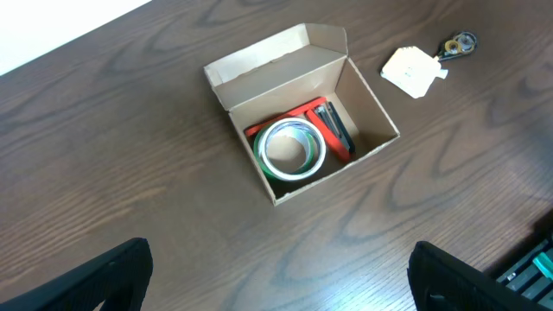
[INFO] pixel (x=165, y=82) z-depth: 0.51 metres
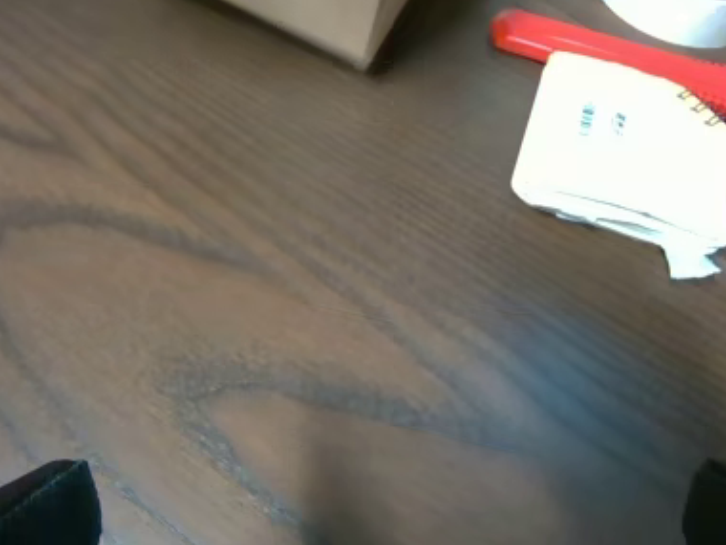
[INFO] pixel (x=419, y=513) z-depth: 0.18 metres
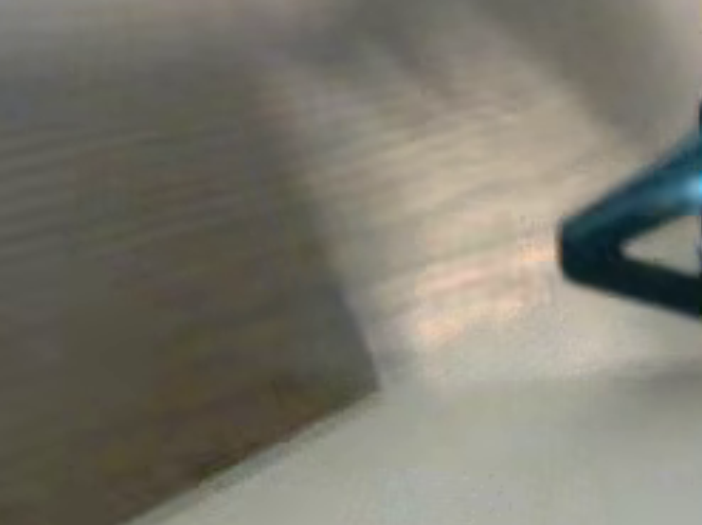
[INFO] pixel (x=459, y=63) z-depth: 0.42 metres
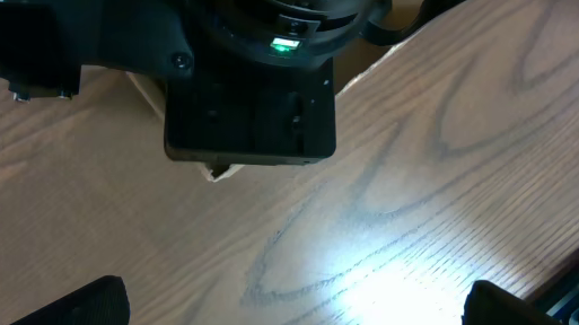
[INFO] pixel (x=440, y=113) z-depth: 0.33 metres
